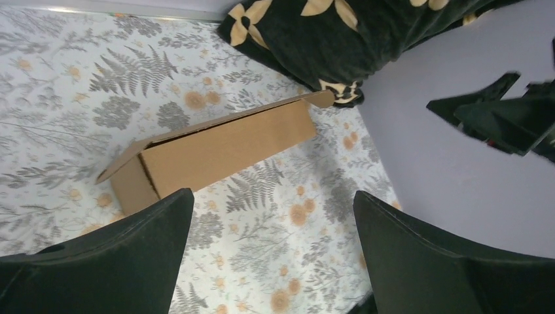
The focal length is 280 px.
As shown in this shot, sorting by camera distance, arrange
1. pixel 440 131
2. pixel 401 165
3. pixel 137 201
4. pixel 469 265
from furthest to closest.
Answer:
1. pixel 401 165
2. pixel 440 131
3. pixel 137 201
4. pixel 469 265

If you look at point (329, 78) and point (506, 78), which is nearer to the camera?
point (506, 78)

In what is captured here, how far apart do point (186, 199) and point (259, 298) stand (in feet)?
1.404

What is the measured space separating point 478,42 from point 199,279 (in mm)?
797

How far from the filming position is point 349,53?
0.630m

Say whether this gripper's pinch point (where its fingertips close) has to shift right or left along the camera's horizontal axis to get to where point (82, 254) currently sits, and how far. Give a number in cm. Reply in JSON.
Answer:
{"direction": "left", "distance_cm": 4.5}

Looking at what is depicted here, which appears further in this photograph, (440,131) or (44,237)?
(440,131)

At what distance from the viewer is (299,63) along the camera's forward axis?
0.663 meters

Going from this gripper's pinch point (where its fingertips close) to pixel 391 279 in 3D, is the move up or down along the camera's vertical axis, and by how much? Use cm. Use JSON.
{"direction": "down", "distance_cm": 2.5}

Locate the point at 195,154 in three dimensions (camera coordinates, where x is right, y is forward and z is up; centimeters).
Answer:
(-9.2, 30.9, 0.6)

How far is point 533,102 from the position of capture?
29.5 centimetres

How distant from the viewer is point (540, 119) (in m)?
0.296

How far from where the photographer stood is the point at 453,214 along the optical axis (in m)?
0.805

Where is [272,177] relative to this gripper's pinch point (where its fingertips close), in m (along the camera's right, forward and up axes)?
(-0.011, 0.448, -0.019)

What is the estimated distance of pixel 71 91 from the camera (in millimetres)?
426

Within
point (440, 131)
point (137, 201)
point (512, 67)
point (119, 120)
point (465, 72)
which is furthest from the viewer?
point (440, 131)

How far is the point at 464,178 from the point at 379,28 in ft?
1.559

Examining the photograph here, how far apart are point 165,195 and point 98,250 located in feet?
0.732

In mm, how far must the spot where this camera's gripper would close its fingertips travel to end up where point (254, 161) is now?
214

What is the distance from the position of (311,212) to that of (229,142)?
348 mm

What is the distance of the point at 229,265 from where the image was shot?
48.7 centimetres

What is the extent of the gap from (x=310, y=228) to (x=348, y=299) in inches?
7.08

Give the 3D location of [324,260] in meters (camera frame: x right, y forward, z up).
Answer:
(0.099, 0.612, -0.218)

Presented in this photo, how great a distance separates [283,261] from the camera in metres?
0.551

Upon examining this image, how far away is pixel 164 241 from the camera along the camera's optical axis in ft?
0.363

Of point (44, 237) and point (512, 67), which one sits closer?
point (44, 237)

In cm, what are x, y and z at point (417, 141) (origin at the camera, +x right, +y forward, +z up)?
(40.8, 82.2, 5.4)
